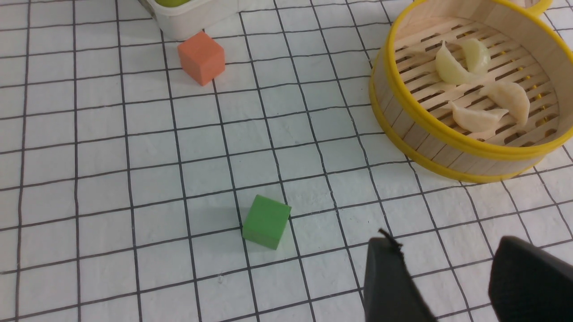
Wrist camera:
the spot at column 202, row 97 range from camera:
17.8 inches.
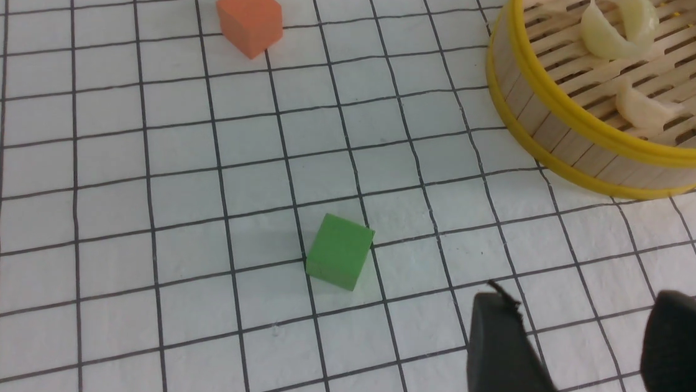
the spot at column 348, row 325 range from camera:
14.7 inches.
